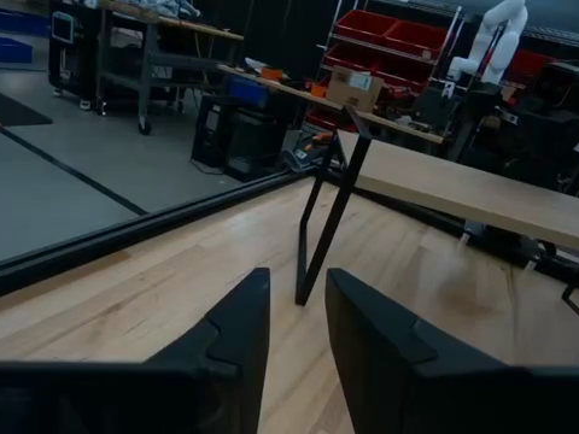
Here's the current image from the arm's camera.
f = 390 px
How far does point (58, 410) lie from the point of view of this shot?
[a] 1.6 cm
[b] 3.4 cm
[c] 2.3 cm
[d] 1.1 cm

b

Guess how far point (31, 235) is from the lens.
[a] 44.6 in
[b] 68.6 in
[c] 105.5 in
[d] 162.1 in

b

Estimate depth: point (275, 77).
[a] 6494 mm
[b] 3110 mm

b

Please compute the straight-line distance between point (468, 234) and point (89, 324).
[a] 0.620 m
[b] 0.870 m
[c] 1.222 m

a

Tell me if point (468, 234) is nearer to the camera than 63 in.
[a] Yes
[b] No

a

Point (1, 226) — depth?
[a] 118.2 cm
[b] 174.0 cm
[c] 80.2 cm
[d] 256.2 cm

b

